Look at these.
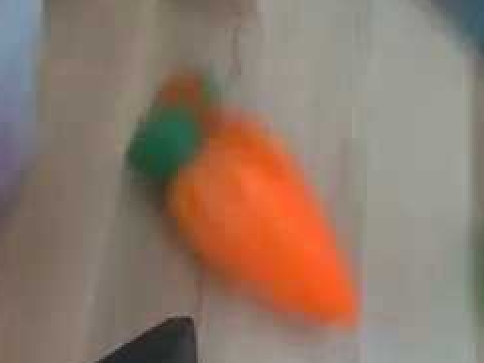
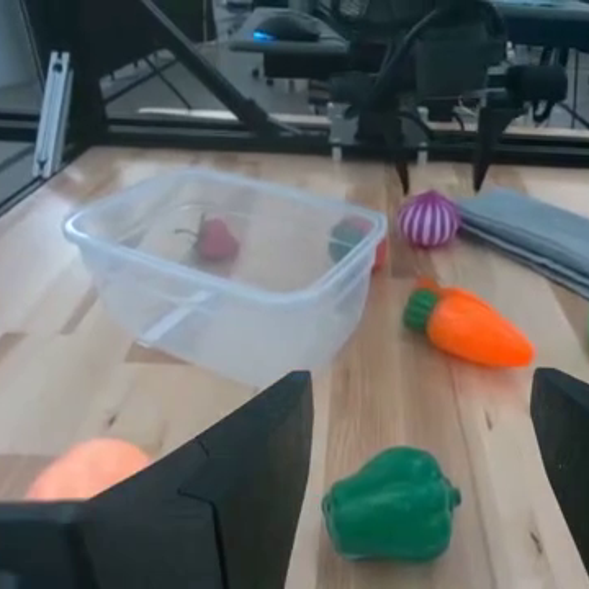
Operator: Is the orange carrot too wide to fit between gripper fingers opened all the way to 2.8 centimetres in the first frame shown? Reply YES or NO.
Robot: YES
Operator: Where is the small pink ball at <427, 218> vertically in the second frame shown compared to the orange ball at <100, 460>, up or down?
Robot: up
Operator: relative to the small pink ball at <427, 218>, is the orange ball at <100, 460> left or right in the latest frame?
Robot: left
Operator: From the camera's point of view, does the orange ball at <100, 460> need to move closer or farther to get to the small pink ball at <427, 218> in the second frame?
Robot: farther
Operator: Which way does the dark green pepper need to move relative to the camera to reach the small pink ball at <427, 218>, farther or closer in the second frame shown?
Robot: farther
